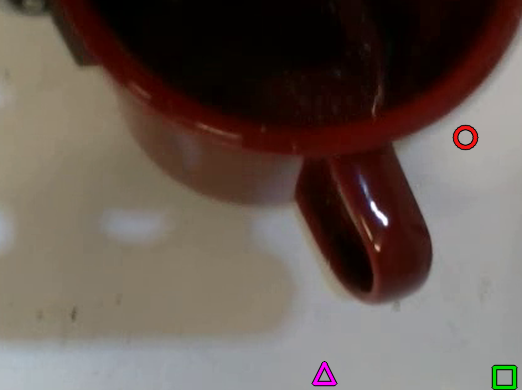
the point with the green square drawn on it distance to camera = 236 mm
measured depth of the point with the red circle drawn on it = 246 mm
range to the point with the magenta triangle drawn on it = 227 mm
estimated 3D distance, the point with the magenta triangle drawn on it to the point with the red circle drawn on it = 88 mm
